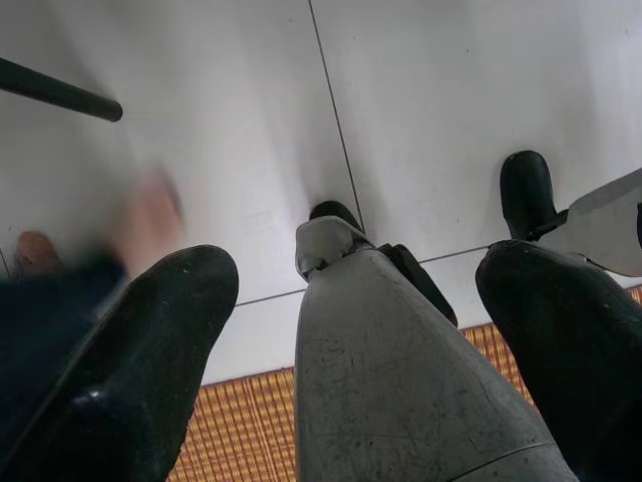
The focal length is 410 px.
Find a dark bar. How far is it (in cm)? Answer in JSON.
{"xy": [18, 79], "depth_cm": 39.0}
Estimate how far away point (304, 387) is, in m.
0.13
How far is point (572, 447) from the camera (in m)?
0.07
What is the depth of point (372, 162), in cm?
59.3
